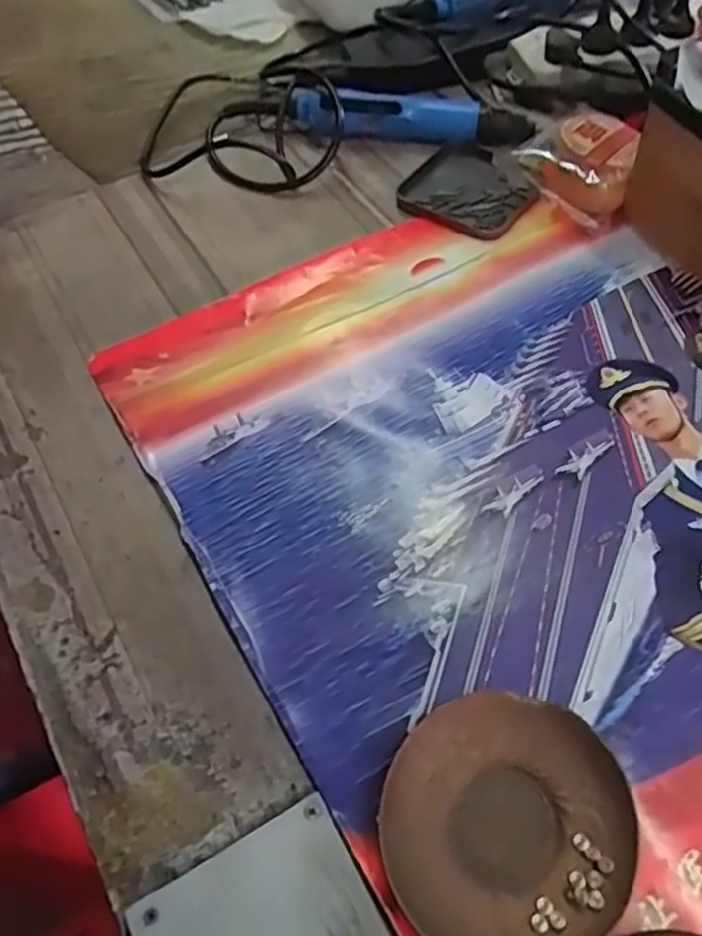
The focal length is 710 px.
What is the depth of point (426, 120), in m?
0.614
